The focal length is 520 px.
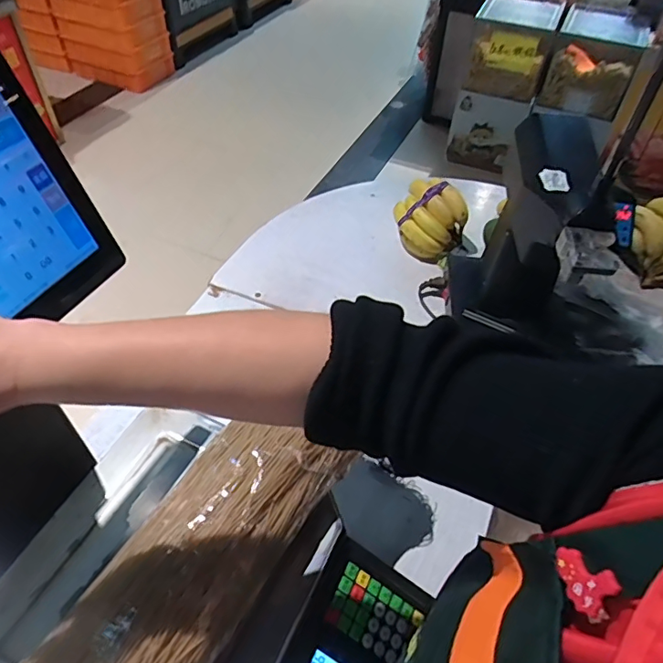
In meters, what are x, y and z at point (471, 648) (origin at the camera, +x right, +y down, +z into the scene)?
(0.081, 0.183, 0.298)

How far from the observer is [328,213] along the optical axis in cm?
120.1

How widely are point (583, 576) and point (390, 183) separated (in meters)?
1.132

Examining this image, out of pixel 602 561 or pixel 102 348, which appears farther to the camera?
pixel 102 348

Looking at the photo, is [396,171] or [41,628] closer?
[41,628]

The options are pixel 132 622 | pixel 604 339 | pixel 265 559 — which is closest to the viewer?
pixel 132 622

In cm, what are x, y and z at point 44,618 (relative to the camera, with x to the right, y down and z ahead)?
(-27.9, 27.9, 50.1)

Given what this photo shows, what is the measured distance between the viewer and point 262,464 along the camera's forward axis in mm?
519

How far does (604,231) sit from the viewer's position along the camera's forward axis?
593mm

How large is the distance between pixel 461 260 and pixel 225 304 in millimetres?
460

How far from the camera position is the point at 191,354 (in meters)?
0.325

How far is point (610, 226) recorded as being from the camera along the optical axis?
59.9 centimetres

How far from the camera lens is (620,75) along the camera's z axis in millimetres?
1694

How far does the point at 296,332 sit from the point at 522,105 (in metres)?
2.308

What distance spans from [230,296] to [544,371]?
2.570 feet

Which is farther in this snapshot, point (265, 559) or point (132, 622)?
point (265, 559)

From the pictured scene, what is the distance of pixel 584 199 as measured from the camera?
1.937 feet

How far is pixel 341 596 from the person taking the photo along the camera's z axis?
56.7 cm

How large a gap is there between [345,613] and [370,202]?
0.896 metres

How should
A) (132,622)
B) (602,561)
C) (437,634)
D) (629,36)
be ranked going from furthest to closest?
(629,36) > (132,622) > (437,634) > (602,561)

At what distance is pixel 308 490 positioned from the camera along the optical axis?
0.531 metres

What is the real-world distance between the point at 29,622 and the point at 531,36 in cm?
224.2

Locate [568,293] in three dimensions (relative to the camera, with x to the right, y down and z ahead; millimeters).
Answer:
(406, -65, 883)
